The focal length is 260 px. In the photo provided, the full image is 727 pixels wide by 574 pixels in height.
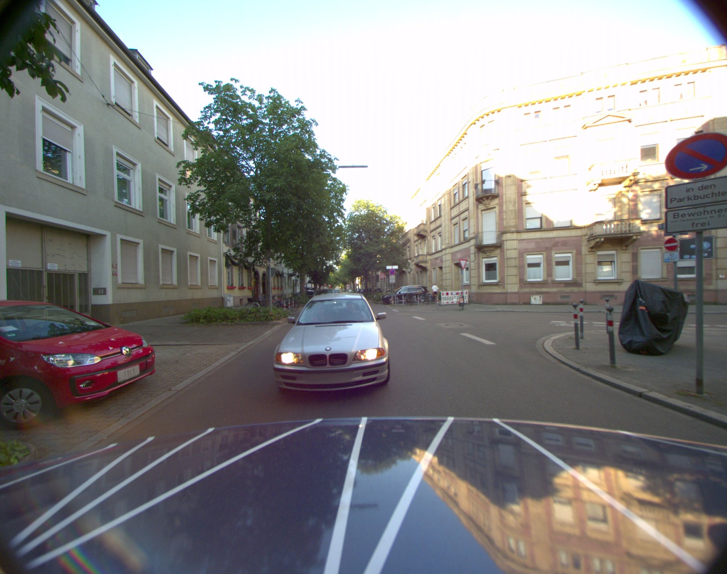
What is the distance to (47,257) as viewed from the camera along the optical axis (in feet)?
28.7

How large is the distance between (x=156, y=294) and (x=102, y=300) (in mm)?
2753

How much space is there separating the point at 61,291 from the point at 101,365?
35.8 feet

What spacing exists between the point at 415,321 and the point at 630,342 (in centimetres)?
717

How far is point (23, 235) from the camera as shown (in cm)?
812

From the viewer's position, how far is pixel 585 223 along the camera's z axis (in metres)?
16.5

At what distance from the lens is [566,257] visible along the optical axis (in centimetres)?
1702

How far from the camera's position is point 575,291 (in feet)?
55.0

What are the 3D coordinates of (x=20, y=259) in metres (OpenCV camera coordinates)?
(-10.79, -0.94, 7.99)

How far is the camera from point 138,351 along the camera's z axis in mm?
4201

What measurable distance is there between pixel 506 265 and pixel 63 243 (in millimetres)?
22586

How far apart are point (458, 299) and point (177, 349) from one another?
57.1ft

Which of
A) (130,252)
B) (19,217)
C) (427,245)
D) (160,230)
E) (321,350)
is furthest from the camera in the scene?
(427,245)

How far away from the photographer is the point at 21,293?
7991mm

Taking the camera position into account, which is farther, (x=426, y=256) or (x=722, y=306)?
(x=426, y=256)

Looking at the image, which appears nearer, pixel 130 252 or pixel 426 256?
pixel 130 252

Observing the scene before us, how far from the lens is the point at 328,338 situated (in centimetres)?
413

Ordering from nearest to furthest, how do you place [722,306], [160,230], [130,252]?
[130,252]
[160,230]
[722,306]

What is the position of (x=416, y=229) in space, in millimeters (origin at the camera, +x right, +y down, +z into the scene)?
(6292, -7266, 31025)

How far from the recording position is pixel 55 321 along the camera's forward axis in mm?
4051

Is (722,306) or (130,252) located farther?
(722,306)

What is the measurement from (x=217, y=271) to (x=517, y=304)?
22022 mm

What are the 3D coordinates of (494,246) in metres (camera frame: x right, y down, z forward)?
(8.93, -2.99, 17.61)
